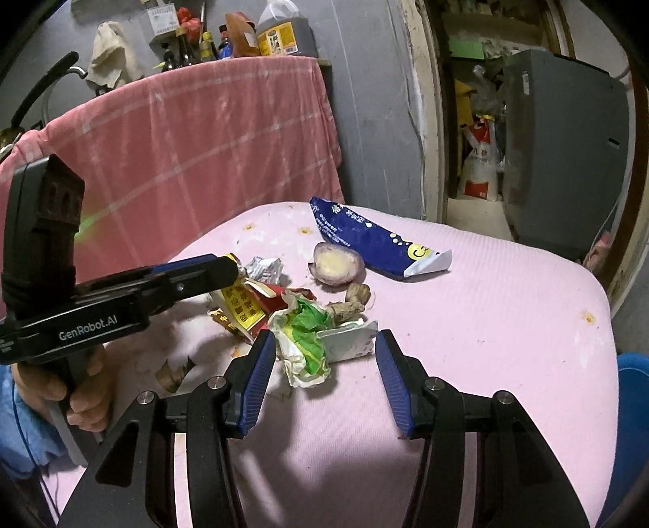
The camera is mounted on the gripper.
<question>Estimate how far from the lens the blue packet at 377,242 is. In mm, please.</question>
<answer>215mm</answer>
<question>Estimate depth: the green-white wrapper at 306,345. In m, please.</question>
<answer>0.116m</answer>
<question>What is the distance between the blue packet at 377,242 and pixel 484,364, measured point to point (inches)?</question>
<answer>5.4in</answer>
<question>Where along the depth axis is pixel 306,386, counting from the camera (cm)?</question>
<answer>10.9cm</answer>
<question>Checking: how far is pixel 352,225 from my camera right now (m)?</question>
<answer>0.235m</answer>
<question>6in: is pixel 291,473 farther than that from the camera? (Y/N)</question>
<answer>N</answer>
